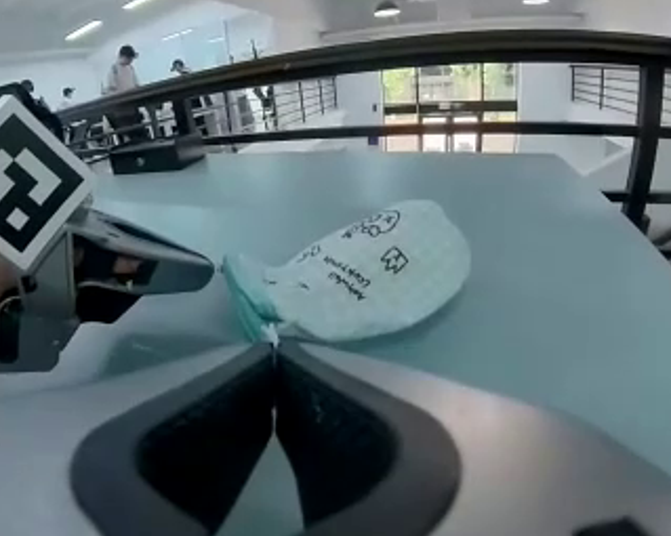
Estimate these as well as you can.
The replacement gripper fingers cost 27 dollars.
in the picture how much farther away the point at (34, 328) is than the point at (192, 385)
Report lengths in centimetres. Answer in JSON.
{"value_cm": 6.0}
Estimate depth: the point at (390, 307). Report lengths in centimetres. Answer in JSON.
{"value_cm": 22.6}
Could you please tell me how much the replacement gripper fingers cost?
The replacement gripper fingers cost 27 dollars.
How far does the camera sit from the point at (144, 165) in centimetres? Answer in JSON.
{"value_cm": 73.5}
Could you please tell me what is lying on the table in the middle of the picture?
It is a pale green pouch with black drawings and writing on it.
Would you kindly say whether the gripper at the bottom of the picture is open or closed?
The gripper is closed, with its fingertips together.
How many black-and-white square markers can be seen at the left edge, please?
There is one black-and-white square marker.
Hey, which is nearer the camera, the point at (238, 51) or the pouch seen at (362, 268)? Answer in JSON.
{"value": "pouch seen at (362, 268)"}
